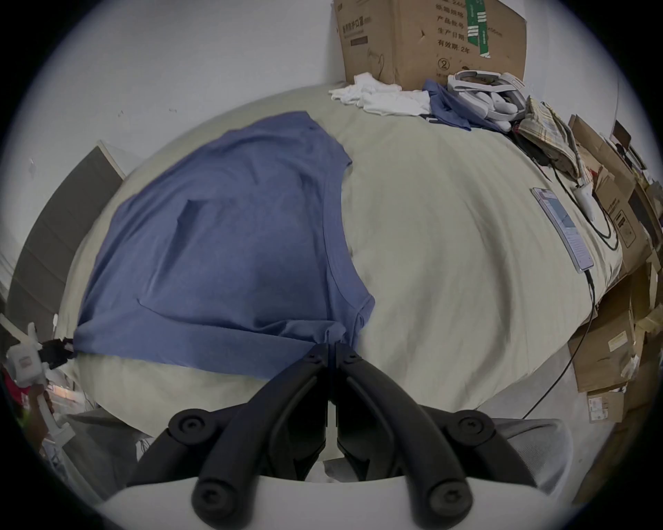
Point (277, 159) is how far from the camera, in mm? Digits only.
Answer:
246
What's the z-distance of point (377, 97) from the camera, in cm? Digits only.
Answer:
32.9
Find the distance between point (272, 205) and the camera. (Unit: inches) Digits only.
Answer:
7.9
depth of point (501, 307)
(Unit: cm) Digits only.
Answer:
11.7
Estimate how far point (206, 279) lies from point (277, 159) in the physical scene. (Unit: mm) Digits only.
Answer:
189
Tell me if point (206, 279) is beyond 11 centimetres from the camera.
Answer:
yes
